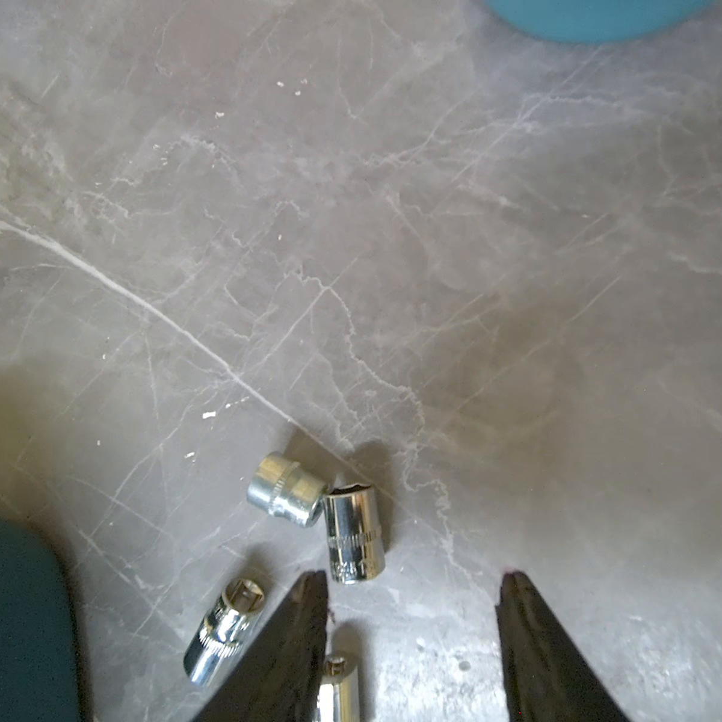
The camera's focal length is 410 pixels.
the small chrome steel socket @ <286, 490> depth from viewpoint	13.4cm
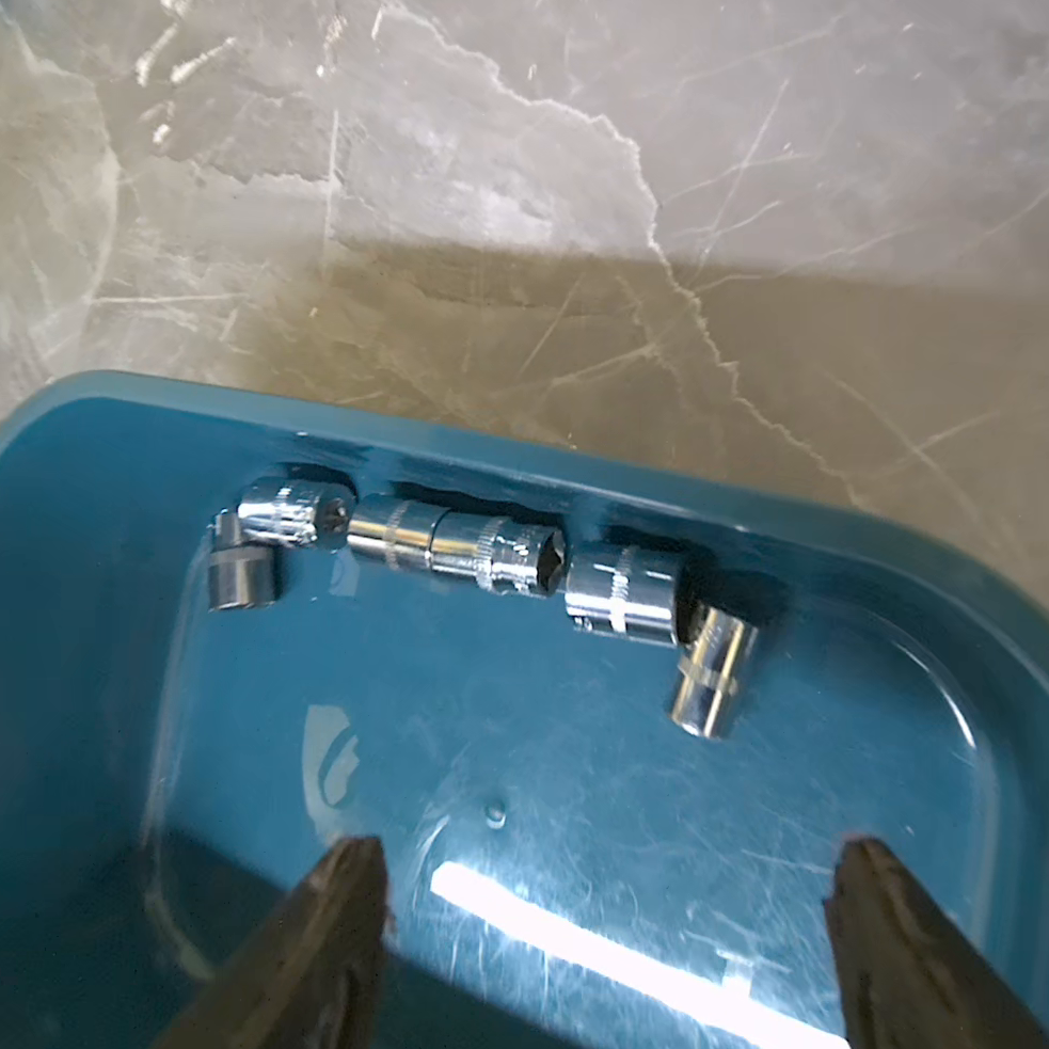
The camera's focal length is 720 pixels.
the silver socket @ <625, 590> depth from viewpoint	15.6cm
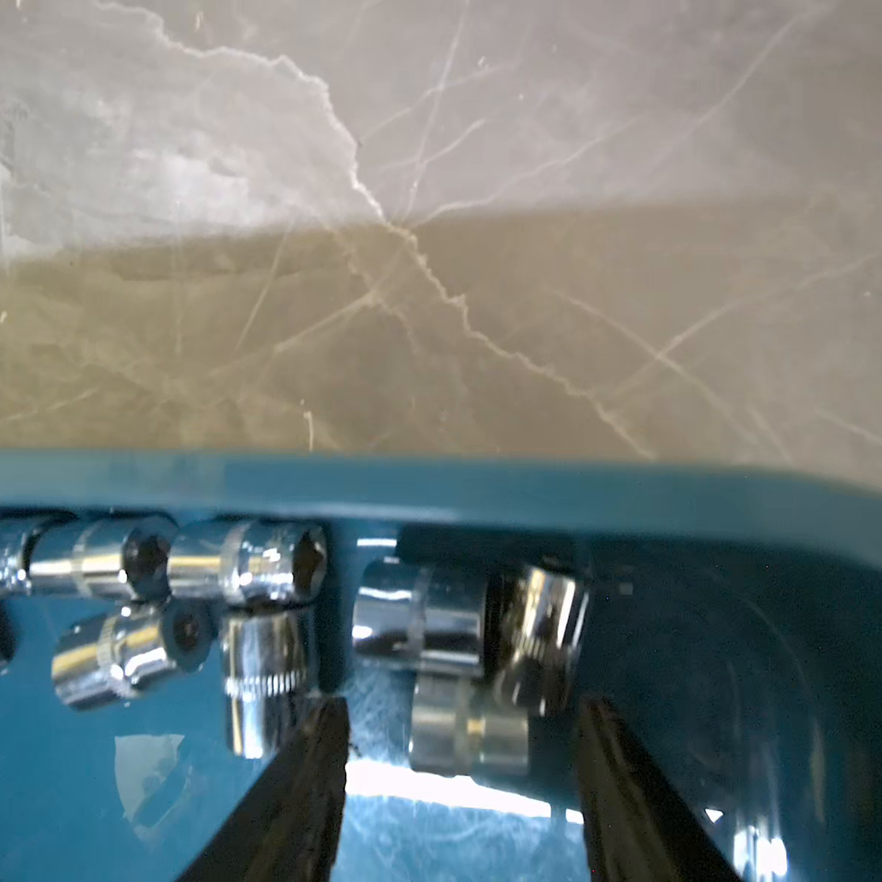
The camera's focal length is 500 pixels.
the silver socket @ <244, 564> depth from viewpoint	9.9cm
